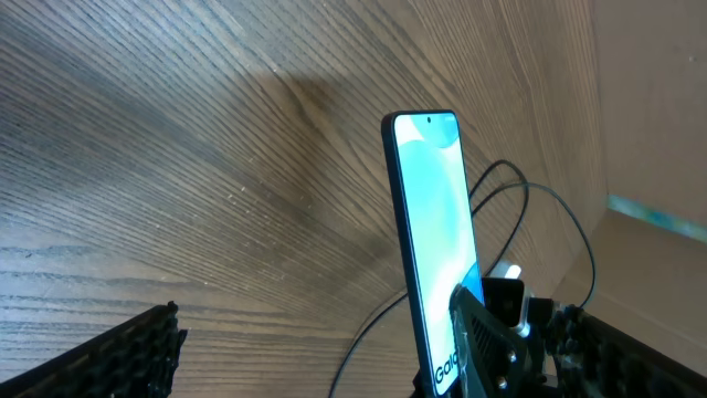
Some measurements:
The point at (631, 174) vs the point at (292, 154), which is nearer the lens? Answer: the point at (292, 154)
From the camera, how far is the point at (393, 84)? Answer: approximately 32.1 centimeters
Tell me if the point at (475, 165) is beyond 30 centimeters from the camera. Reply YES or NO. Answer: YES
